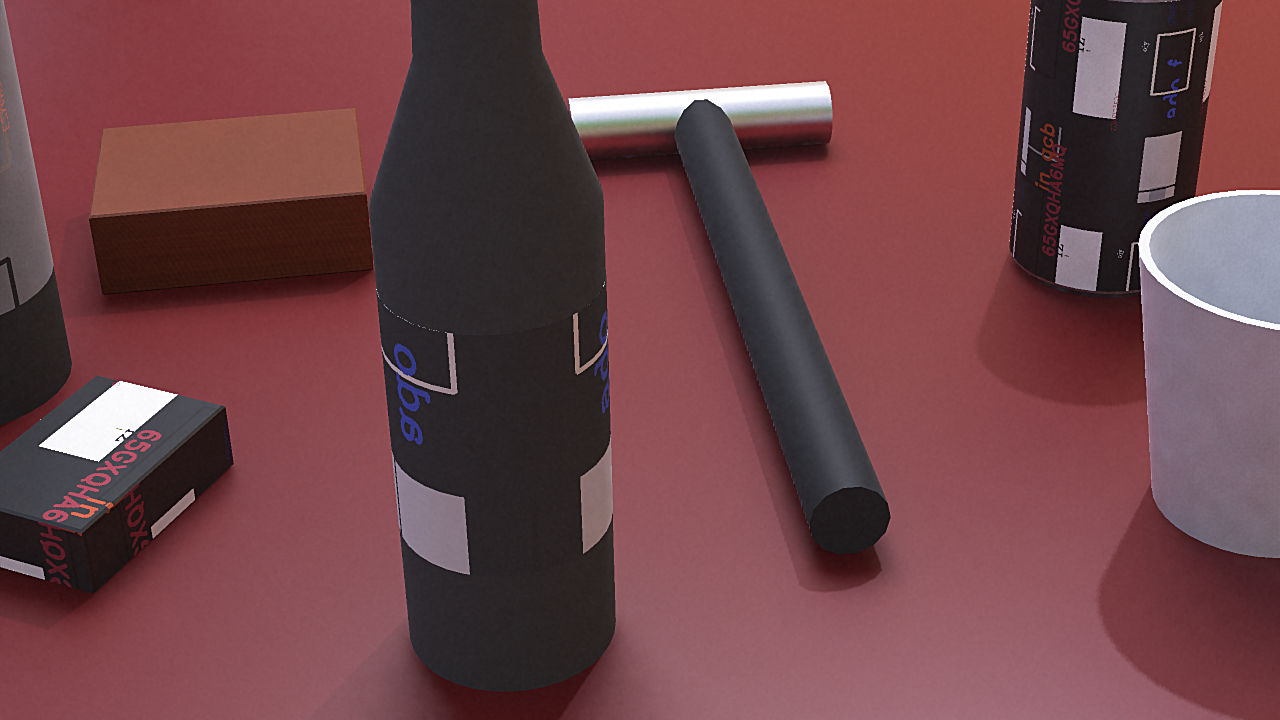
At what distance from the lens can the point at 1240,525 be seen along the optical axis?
0.601 metres

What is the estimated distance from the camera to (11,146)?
0.652 meters

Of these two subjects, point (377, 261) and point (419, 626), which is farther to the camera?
point (419, 626)

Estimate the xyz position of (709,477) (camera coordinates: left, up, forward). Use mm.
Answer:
(-22, -38, 648)

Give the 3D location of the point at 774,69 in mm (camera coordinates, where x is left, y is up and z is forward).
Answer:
(-63, 135, 935)

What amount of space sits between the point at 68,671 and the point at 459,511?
5.15 inches

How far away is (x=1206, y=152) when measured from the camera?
85.0 centimetres

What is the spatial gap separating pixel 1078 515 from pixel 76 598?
1.007 ft

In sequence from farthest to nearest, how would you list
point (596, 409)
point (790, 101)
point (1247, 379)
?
point (790, 101) > point (1247, 379) > point (596, 409)

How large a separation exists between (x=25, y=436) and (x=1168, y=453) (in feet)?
1.162

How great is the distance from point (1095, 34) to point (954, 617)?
0.737 feet

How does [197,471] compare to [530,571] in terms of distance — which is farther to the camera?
[197,471]

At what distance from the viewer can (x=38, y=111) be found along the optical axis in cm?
90.7

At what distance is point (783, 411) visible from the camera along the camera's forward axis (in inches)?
25.37

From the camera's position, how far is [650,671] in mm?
566

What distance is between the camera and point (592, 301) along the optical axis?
1.686 ft

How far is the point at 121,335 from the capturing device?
2.404 feet
